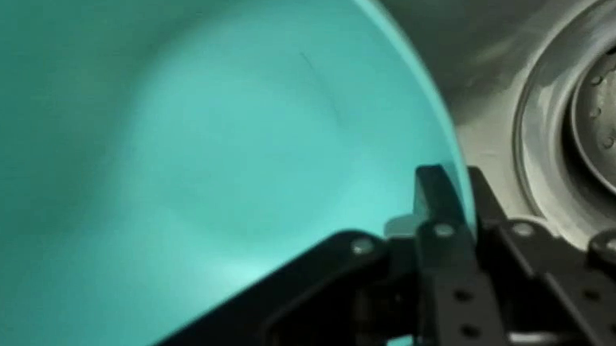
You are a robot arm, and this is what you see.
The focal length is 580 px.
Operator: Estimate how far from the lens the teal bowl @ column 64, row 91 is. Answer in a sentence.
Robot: Relative to the camera, the teal bowl @ column 64, row 91 sits at a depth of 0.210 metres.
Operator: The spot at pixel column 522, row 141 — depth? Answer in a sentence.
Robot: The distance from the camera to the spot at pixel column 522, row 141 is 0.199 metres.
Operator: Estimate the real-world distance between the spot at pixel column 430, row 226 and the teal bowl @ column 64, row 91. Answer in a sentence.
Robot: A string stretched from the spot at pixel column 430, row 226 to the teal bowl @ column 64, row 91 would measure 0.145 metres.
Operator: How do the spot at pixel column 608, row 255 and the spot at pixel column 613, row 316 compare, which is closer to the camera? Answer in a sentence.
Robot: Between the spot at pixel column 608, row 255 and the spot at pixel column 613, row 316, the lens is nearest to the spot at pixel column 613, row 316.
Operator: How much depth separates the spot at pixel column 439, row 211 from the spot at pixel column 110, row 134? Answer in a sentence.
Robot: Depth-wise, the spot at pixel column 110, row 134 exceeds the spot at pixel column 439, row 211 by 0.089 metres.
